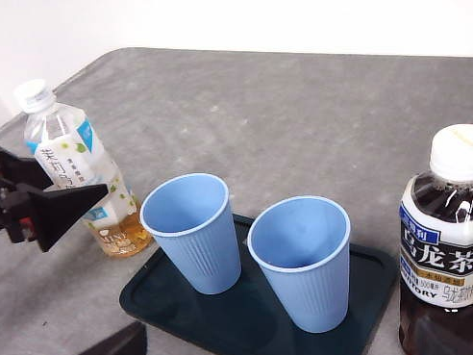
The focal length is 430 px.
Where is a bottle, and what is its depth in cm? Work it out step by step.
Location: (62, 139)
Endpoints: (24, 82), (139, 251)
Span in the image = sqrt((139 - 24)^2 + (251 - 82)^2) = 204 px
Physical span: about 20.6 cm
Depth = focal length * physical span / span in the image = 430 * 20.6 / 204 = 43.4 cm
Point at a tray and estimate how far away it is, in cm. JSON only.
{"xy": [241, 324], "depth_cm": 41.8}
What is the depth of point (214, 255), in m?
0.405
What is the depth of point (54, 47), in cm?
109.1
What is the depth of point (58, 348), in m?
0.443
